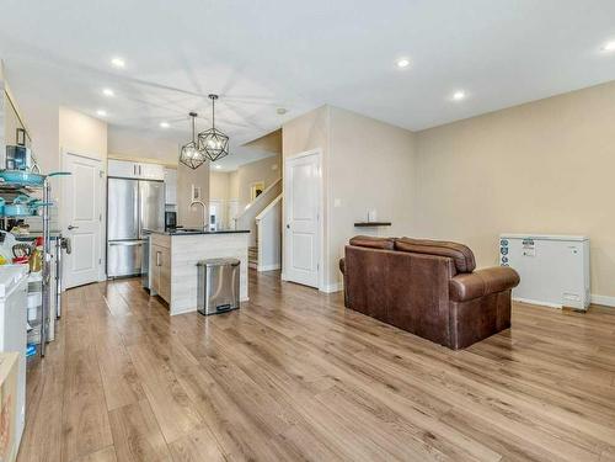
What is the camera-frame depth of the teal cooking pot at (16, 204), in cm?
207.2
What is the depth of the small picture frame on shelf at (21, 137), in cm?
377.1
